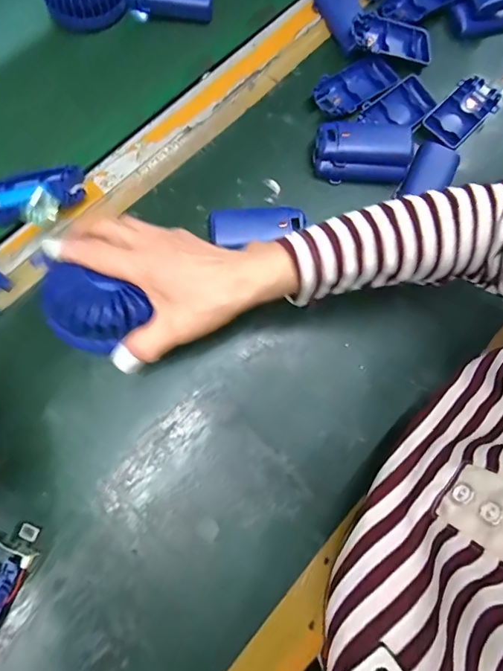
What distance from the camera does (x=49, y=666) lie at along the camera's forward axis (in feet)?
1.144

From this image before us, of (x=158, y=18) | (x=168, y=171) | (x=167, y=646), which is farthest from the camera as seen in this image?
(x=158, y=18)

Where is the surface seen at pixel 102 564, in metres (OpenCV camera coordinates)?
(-0.118, 0.178, 0.363)

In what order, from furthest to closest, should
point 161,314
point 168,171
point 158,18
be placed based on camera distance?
point 158,18 > point 168,171 > point 161,314

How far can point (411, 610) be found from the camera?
0.234 m

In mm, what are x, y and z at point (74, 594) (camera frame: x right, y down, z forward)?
(-136, 198, 358)

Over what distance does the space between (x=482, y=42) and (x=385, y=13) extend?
0.125 meters

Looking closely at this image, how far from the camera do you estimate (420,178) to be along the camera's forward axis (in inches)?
18.92

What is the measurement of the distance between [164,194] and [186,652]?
0.383 metres

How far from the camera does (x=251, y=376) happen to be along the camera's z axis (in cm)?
39.1

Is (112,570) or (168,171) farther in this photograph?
(168,171)

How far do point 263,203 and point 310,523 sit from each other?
0.291 m

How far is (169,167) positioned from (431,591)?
1.289 feet

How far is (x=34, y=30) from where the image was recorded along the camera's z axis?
47.6 centimetres

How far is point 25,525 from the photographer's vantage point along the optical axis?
35.8cm

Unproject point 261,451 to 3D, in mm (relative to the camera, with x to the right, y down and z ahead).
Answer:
(8, 97, 382)

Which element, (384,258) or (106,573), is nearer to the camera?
(384,258)

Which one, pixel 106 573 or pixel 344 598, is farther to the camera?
pixel 106 573

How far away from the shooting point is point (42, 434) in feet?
1.227

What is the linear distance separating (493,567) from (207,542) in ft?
0.717

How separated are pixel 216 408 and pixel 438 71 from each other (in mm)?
481

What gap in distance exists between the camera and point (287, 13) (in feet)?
1.548

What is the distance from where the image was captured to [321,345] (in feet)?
1.317
